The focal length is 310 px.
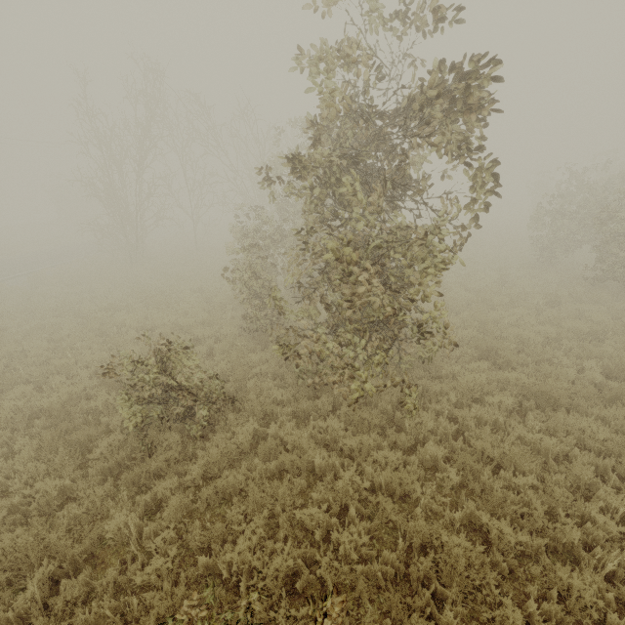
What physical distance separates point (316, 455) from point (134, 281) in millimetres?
15691

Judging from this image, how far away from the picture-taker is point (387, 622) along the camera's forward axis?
368 cm

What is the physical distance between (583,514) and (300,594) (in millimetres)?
4386

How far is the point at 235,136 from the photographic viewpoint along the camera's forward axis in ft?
73.0

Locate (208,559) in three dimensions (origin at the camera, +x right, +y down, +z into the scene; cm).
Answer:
(-145, 343, 434)

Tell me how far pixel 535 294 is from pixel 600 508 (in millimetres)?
10742

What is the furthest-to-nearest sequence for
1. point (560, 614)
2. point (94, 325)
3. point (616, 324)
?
point (94, 325)
point (616, 324)
point (560, 614)

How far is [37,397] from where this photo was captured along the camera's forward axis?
717cm

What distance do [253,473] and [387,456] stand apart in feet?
7.93

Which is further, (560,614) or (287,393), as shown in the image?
(287,393)

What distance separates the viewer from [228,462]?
6016 mm

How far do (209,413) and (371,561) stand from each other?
4.04 m

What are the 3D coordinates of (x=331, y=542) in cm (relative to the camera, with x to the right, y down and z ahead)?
(26, 318, 432)

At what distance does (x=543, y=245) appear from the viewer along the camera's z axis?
17.5 m

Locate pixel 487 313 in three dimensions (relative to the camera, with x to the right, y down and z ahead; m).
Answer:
(6.67, 0.06, 11.88)

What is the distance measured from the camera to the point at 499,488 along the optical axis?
5164 millimetres

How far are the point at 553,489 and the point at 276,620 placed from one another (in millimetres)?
4455

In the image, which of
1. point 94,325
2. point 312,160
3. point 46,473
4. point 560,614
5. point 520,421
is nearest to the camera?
point 560,614

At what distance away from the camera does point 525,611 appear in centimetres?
379

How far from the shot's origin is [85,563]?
4.56m

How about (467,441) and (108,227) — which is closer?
(467,441)

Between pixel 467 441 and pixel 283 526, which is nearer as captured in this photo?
pixel 283 526

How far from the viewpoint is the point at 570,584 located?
383 centimetres
